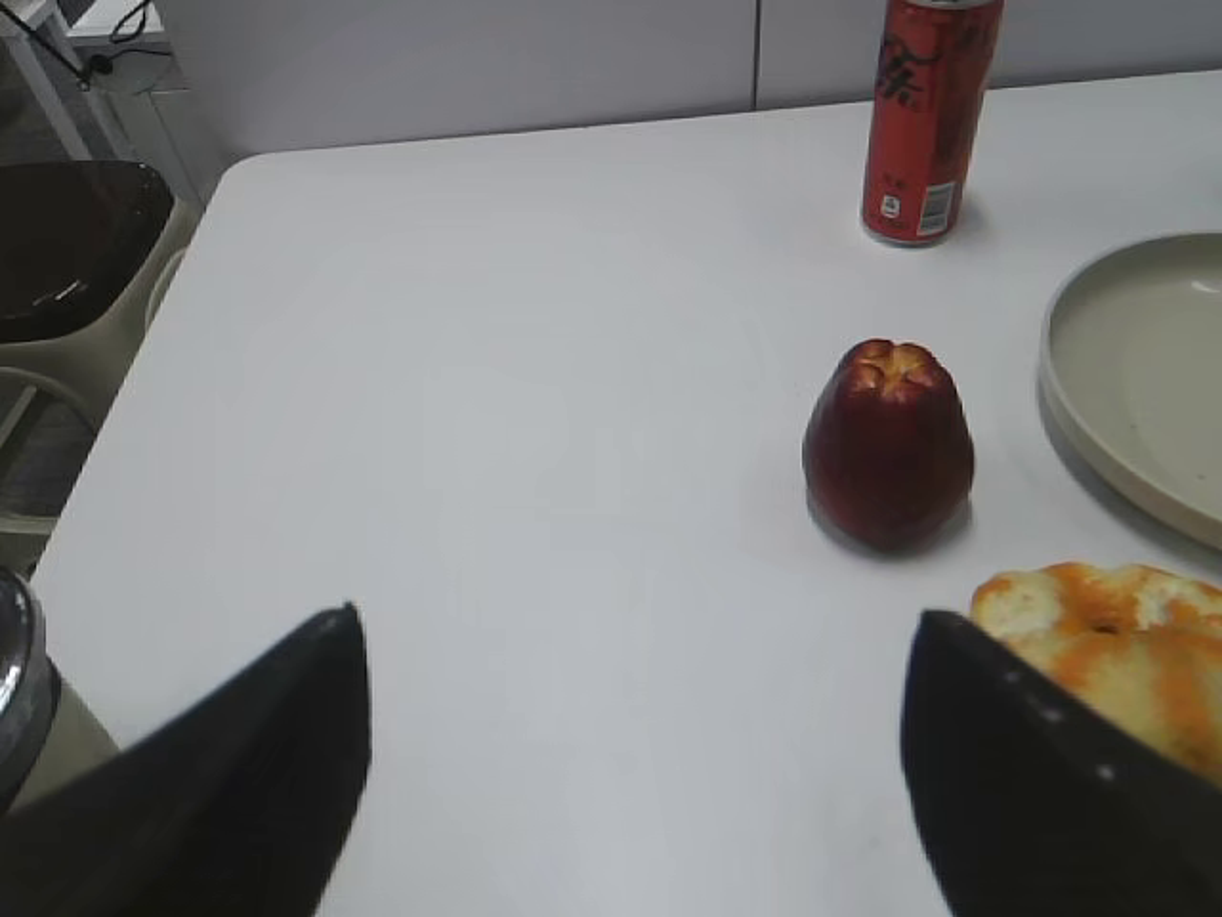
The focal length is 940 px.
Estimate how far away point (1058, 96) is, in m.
0.640
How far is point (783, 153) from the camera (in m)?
0.624
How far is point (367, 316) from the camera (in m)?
0.549
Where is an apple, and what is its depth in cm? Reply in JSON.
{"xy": [888, 446], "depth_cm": 37.1}
